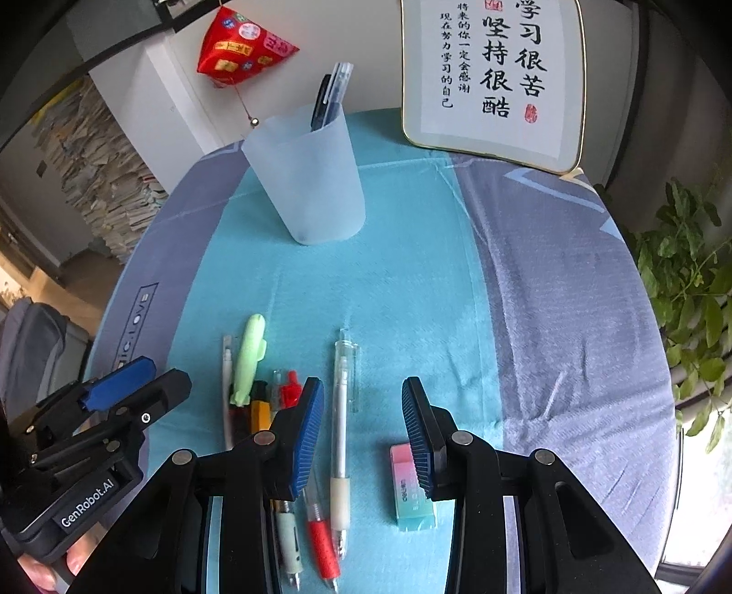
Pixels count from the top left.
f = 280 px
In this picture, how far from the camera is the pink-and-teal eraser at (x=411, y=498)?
11.4 centimeters
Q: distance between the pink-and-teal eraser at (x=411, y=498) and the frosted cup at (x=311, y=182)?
18.9 centimeters
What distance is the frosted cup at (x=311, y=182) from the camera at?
16.4 centimeters
